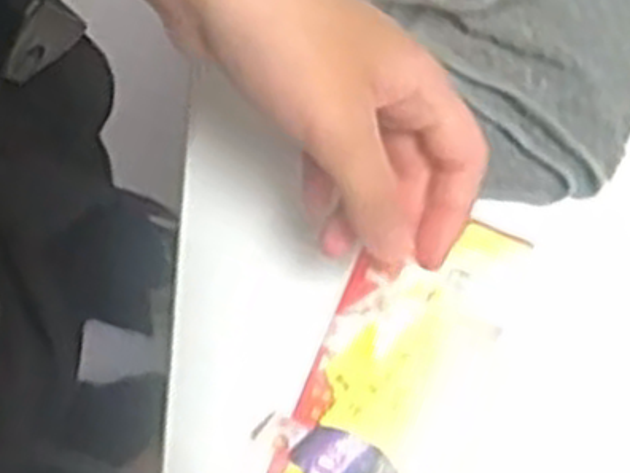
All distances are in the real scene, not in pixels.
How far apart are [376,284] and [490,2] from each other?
125mm

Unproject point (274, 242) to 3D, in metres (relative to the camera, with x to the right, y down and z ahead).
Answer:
(-0.017, 0.002, 0.481)

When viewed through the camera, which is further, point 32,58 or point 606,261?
point 606,261

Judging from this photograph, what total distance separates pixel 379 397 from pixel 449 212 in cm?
12.6

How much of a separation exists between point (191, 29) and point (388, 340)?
0.189 m

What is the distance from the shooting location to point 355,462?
1.536ft

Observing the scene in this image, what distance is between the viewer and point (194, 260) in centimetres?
48.5

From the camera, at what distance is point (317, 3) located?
0.326 m

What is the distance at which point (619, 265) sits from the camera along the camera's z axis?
48.4 centimetres

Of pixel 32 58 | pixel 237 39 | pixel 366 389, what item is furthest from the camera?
pixel 366 389

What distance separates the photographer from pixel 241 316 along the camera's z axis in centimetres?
48.2

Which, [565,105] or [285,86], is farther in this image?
[565,105]

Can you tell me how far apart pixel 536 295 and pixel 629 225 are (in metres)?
0.050

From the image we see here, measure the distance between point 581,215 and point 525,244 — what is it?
0.027 m

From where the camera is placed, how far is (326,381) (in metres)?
0.474

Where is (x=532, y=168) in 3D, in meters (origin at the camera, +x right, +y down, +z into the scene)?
(0.090, -0.029, 0.474)

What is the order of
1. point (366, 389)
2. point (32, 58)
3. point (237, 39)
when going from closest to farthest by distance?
point (237, 39), point (32, 58), point (366, 389)

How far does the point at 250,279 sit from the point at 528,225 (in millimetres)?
120

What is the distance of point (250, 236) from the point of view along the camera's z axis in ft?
1.580

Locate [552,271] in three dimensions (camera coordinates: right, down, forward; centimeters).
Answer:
(10.0, 1.4, 48.4)

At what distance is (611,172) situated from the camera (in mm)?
476

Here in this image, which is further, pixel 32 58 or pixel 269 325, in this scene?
pixel 269 325

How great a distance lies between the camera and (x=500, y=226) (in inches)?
19.12
